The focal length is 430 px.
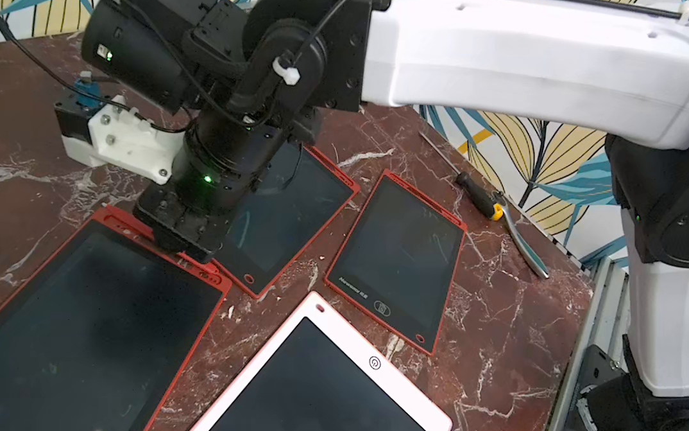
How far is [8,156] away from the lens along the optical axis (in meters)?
0.405

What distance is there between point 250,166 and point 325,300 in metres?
0.209

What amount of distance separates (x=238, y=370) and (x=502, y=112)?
11.62 inches

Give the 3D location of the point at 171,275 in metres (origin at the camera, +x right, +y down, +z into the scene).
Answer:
(-0.163, 0.053, 0.405)

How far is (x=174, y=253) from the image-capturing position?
1.376 feet

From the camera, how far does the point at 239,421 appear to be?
14.08 inches

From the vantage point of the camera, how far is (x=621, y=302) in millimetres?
693

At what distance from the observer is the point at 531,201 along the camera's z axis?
2.590 feet

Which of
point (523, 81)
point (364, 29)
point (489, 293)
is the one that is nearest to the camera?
point (364, 29)

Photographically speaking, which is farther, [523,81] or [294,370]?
[294,370]

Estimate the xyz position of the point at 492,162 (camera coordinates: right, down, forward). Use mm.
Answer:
(274, -92, 802)

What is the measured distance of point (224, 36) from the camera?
0.246 meters

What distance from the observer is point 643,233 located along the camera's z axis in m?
0.278

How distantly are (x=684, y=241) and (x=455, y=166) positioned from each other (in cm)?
44.8

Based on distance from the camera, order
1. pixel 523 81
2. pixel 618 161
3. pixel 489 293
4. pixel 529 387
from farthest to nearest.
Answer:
pixel 489 293 → pixel 529 387 → pixel 618 161 → pixel 523 81

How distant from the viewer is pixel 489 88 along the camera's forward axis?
9.39 inches

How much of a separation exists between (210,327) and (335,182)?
0.250m

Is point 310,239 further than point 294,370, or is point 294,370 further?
point 310,239

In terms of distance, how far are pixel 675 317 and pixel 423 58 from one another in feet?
0.937

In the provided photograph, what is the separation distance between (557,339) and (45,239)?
0.601 m

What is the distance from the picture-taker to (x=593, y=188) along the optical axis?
0.721 metres

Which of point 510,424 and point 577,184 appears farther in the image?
point 577,184

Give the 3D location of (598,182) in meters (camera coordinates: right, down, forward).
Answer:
(0.415, -0.050, 0.712)
